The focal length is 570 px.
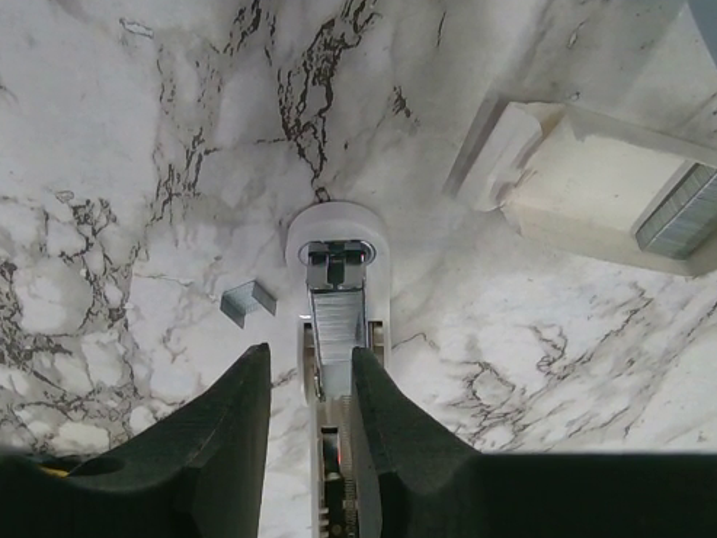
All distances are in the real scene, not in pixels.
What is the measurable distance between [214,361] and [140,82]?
0.344 ft

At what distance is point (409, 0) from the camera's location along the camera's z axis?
112 mm

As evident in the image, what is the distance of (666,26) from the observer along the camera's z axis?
0.12 meters

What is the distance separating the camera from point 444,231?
155 millimetres

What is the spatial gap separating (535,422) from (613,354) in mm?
49

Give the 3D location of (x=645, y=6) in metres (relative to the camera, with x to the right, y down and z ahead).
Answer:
(0.055, -0.051, 0.113)

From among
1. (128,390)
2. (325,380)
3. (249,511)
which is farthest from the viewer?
(128,390)

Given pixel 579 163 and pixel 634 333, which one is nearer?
pixel 579 163

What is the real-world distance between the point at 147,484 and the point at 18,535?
0.02 metres

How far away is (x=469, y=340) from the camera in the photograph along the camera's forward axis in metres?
0.19

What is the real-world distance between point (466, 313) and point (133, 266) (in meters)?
0.10

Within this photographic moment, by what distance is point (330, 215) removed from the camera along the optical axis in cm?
14.3

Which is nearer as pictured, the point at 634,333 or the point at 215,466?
the point at 215,466

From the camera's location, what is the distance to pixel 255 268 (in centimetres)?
16.4

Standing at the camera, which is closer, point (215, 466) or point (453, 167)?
point (215, 466)

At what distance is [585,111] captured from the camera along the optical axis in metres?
0.13

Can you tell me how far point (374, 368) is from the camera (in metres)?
0.12

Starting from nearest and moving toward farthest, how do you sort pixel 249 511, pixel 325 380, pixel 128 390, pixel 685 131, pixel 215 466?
pixel 215 466
pixel 249 511
pixel 685 131
pixel 325 380
pixel 128 390

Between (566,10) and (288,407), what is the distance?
164mm

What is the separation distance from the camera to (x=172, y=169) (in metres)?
0.14

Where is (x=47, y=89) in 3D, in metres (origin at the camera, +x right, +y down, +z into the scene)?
(-0.068, -0.039, 0.123)

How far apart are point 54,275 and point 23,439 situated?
0.12m

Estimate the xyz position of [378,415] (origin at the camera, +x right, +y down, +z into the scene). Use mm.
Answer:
(3, 25, 97)
